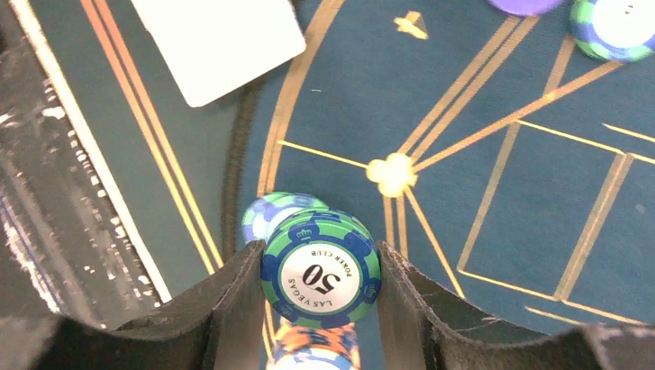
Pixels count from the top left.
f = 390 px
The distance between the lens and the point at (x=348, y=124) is two hundred twelve millimetres.
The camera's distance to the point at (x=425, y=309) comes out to eighty-one millimetres.
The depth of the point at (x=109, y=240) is two hundred thirty-six millimetres.
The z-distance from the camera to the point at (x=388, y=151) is two hundred thirteen millimetres.
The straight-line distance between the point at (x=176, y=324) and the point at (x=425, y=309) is forty-nine millimetres.
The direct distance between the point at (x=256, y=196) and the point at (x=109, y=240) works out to ninety-eight millimetres.
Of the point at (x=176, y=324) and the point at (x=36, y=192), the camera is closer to the point at (x=176, y=324).
